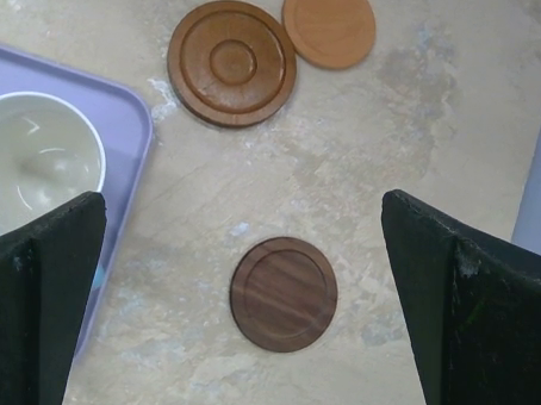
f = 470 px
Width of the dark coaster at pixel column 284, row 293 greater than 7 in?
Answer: Nope.
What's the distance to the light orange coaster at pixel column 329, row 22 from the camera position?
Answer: About 16.7 in.
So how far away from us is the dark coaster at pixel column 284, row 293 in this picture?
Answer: About 14.8 in.
